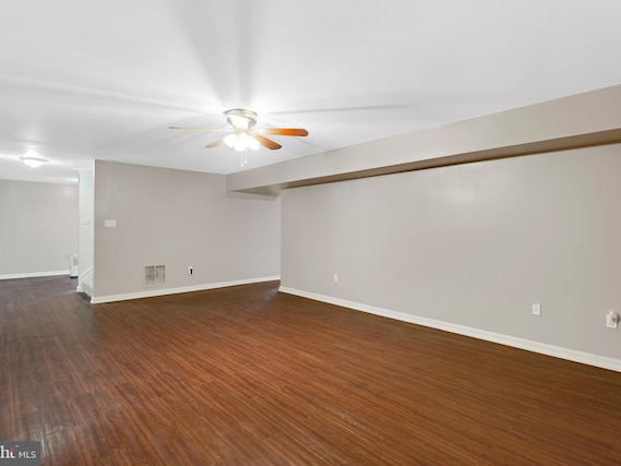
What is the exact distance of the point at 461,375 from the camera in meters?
2.99

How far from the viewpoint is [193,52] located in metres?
2.23

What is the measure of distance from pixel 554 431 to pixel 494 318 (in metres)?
1.87

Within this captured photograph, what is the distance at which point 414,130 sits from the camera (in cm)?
402

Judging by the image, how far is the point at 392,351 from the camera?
3.59 meters

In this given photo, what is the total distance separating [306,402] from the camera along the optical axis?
2547mm

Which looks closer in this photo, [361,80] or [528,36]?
[528,36]

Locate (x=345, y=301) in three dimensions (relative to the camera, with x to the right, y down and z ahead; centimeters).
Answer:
(60, 118, 565)

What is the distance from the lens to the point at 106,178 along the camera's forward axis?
19.4ft

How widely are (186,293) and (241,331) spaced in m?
3.00

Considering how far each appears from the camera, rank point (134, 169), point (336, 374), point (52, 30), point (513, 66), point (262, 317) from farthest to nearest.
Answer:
point (134, 169) → point (262, 317) → point (336, 374) → point (513, 66) → point (52, 30)

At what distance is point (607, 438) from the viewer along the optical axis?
208cm

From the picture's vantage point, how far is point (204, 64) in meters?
2.39

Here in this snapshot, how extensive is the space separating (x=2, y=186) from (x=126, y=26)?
8936 mm

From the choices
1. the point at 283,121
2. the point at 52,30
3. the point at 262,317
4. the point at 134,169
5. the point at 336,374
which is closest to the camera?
the point at 52,30

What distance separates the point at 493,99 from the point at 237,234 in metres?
5.88

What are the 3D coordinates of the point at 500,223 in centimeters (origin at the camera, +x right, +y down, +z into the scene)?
(223, -12, 385)

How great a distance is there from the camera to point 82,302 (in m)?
5.87

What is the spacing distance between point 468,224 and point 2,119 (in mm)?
5496

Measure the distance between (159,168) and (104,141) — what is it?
1991 mm

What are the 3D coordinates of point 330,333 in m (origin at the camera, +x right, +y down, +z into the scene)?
(0.25, 1.29, 4.23)

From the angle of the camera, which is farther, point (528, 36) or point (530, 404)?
point (530, 404)

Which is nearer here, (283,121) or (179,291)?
(283,121)
